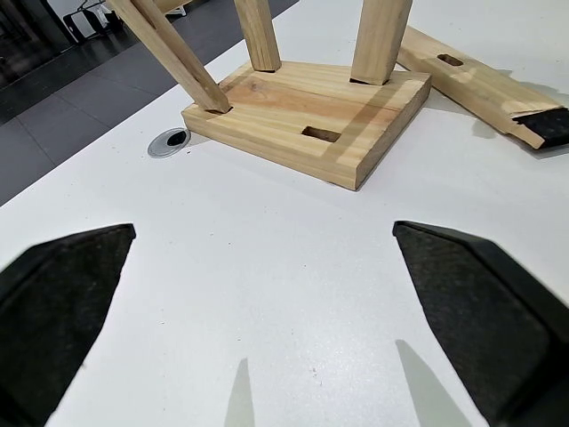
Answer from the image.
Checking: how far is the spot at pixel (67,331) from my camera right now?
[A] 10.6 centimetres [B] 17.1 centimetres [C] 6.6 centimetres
C
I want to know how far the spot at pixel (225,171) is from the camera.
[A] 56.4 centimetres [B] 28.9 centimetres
B
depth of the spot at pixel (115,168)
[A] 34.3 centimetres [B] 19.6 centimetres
A
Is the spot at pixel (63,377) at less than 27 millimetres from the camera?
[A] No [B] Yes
A
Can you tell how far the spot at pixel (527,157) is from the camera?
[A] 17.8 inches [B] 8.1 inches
B
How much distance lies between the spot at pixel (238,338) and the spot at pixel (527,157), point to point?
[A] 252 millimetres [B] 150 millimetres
A
